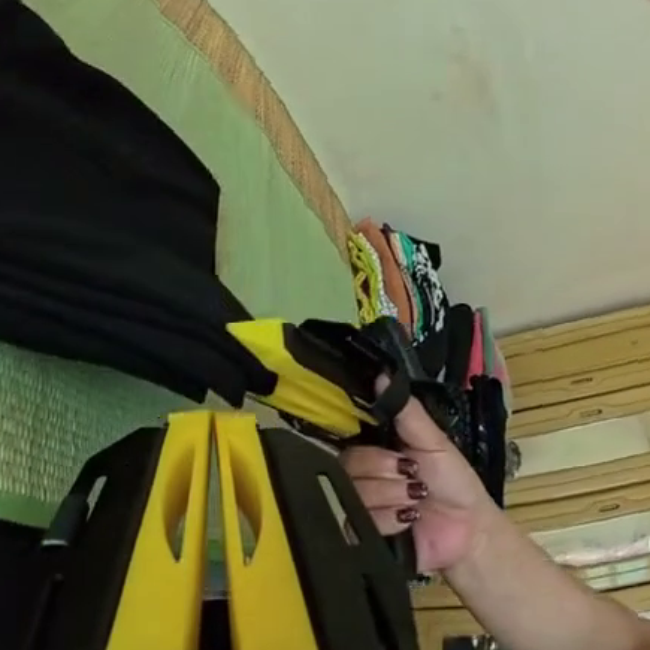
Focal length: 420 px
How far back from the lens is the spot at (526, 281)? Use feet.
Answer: 5.1 feet.
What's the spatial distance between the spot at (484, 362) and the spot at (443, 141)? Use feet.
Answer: 2.3 feet.
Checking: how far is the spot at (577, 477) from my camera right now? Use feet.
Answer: 5.1 feet.
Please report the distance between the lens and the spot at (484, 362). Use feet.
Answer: 4.6 feet.
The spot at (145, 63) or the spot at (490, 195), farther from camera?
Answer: The spot at (490, 195).
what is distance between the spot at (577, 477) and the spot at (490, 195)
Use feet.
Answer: 3.8 feet.
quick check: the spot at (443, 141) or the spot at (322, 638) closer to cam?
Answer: The spot at (322, 638).
